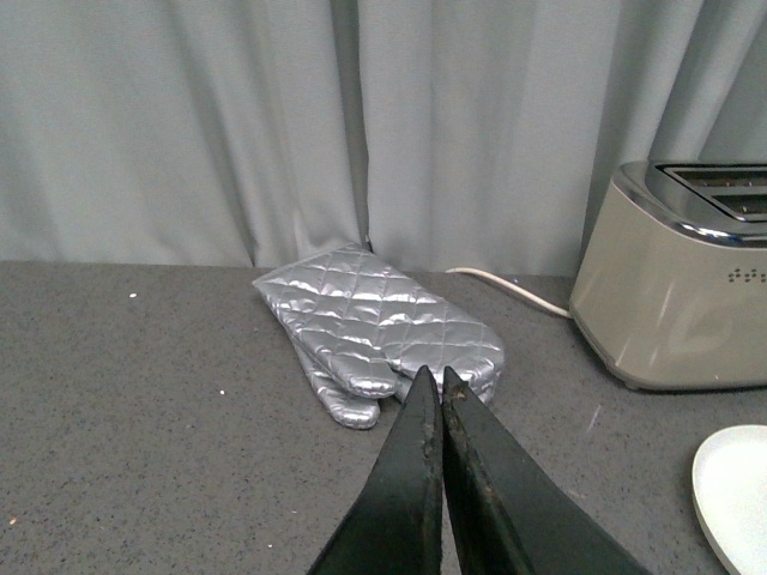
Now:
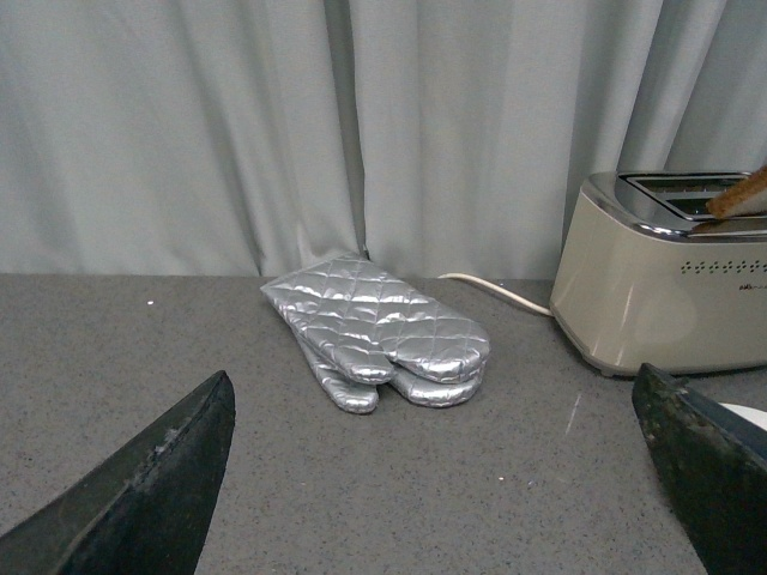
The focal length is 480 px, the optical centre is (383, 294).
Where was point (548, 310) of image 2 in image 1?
[566, 312]
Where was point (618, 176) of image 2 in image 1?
[655, 167]
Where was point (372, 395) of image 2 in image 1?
[372, 409]
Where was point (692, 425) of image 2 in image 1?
on the gripper
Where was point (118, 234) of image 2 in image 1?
[98, 219]
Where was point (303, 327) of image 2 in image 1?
[298, 329]
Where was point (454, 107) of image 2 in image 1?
[470, 84]
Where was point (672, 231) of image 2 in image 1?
[720, 233]
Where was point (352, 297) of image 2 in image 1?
[353, 295]
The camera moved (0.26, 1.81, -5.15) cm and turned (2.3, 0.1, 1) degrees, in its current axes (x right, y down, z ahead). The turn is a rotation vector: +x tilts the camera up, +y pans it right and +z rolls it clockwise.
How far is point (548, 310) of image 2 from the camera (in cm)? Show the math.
Match in image 1: (566, 312)
Lens distortion: small
Without the rotation = (566, 312) rotated by (-2.3, -0.1, -1) degrees = (566, 328)
Shift in x = 566 − 548 = 18 px
Pixels from centre = 566 − 383 = 183 px
Depth = (focal length × move right − pixels from centre × move ahead) ÷ shift = (480 × 0.26 − 183 × (-5.15)) ÷ 18 = (124.8 − (-942.45)) ÷ 18 = 1067.25 ÷ 18 = 59.3 cm
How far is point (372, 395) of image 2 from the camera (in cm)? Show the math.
Match in image 1: (372, 409)
Lens distortion: small
Without the rotation = (372, 409) rotated by (-2.3, -0.1, -1) degrees = (373, 430)
Shift in y = 430 − 395 = 35 px
Pixels from centre = 430 − 294 = 136 px
Depth = (focal length × move down − pixels from centre × move ahead) ÷ shift = (480 × 1.81 − 136 × (-5.15)) ÷ 35 = (868.8 − (-700.4)) ÷ 35 = 1569.2 ÷ 35 = 44.8 cm
